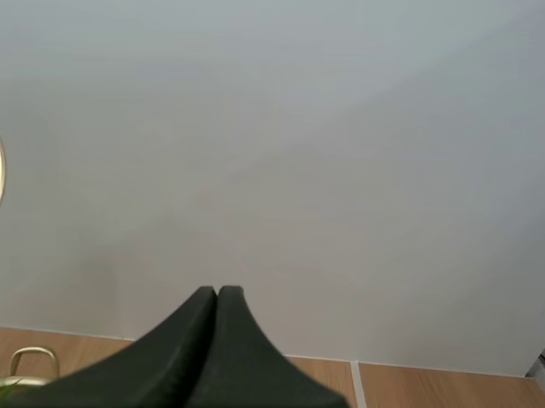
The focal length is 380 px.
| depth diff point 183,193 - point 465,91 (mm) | 68 |
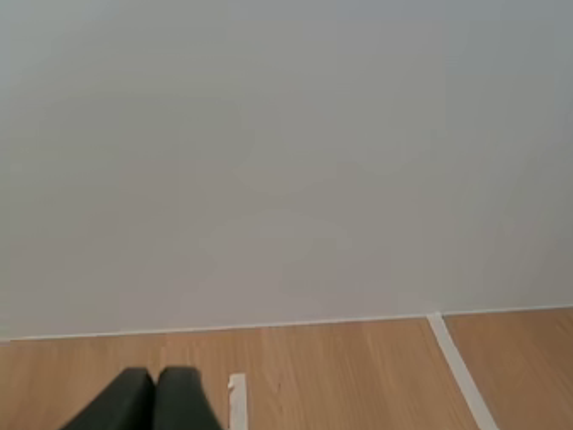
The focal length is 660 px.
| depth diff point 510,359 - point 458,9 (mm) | 69 |
